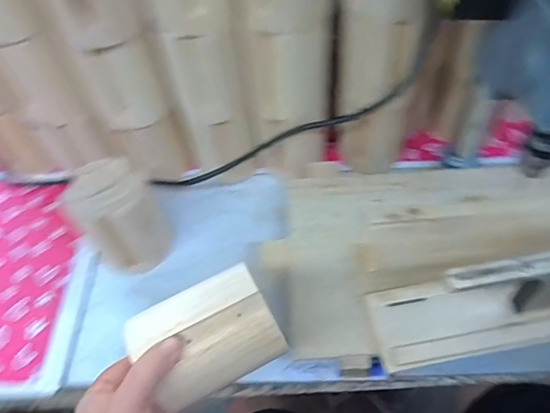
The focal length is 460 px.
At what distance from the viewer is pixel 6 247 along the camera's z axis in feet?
1.78

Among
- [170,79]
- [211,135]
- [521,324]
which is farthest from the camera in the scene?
[211,135]

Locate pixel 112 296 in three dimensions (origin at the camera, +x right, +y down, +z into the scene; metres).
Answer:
(-0.172, 0.097, 0.498)

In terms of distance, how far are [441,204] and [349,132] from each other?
0.14 metres

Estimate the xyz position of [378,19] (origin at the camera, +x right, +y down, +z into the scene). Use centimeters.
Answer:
(9.1, -16.0, 41.4)

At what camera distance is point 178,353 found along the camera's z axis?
12.50 inches

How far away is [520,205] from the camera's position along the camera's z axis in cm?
47.7

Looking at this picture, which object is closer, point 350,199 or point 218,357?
point 218,357

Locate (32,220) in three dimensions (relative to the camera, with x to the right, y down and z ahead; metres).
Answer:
(-0.281, 0.019, 0.562)

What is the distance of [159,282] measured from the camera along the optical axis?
19.73 inches

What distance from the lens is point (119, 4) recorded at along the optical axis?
40.8cm

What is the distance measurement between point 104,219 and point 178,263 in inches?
3.85

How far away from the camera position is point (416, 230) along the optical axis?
47.4cm

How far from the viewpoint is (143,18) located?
1.382ft

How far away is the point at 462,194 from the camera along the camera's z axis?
0.50 m

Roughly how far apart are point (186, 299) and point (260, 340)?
0.06 m

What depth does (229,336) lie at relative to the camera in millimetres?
322

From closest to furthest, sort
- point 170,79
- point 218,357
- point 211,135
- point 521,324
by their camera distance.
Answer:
point 218,357 < point 521,324 < point 170,79 < point 211,135

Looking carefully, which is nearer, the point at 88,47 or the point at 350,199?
the point at 88,47

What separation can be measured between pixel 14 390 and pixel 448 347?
15.81 inches

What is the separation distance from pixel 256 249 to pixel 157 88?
7.42 inches

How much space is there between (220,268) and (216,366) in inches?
7.25

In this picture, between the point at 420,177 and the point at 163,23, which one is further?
the point at 420,177
